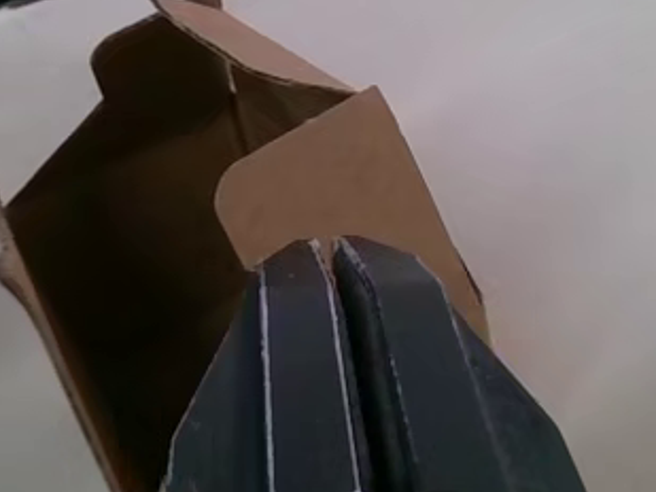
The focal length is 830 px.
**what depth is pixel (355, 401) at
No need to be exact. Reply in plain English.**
67 millimeters from the camera.

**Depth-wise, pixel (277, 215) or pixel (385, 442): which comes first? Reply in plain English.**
pixel (385, 442)

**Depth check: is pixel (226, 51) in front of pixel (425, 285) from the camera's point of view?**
nope

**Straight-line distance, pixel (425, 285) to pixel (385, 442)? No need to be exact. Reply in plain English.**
~19 millimeters

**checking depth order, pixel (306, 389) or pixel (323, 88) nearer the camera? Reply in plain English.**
Pixel (306, 389) is closer.

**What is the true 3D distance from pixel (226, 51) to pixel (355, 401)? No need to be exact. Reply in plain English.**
Straight line: 100 millimeters.

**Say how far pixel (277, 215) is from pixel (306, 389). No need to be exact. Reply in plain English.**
Roughly 54 millimeters in a straight line.

